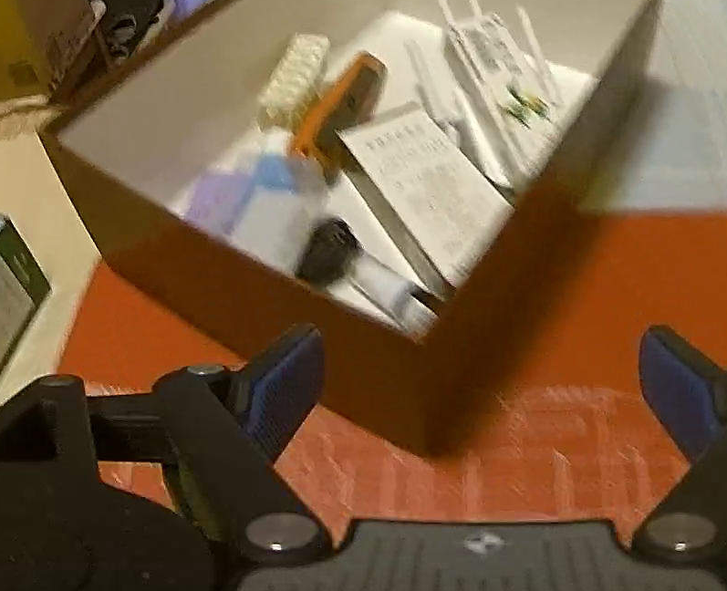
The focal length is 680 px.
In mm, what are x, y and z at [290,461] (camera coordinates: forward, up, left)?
(341, -86, 39)

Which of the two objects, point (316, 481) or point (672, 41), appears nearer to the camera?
point (316, 481)

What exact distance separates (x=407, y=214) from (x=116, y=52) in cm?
129.0

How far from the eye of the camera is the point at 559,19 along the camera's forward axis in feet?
1.55

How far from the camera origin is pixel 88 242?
2.663 ft

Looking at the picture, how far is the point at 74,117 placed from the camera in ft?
1.15

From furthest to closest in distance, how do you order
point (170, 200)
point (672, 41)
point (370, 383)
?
1. point (672, 41)
2. point (170, 200)
3. point (370, 383)

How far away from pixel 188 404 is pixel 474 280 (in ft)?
0.61

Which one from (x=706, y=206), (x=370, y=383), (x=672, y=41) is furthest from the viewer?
(x=672, y=41)

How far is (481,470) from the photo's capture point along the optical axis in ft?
1.08

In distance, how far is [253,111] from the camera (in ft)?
1.59

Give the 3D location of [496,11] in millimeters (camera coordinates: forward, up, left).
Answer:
(503, 227, -104)

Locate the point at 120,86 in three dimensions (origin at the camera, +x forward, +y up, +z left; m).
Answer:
(0.367, 0.115, 0.145)

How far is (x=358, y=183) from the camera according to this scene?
0.43 metres

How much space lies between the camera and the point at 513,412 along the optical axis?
1.134 ft

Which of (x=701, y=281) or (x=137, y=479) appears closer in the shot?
(x=137, y=479)

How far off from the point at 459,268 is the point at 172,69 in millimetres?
214

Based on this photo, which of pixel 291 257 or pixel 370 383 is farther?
pixel 291 257

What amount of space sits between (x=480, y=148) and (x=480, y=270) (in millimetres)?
165

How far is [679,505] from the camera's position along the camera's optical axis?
65 mm

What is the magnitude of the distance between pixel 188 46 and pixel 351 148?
0.12 metres

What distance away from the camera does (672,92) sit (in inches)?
19.01

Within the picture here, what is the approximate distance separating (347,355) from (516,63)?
22.8 cm
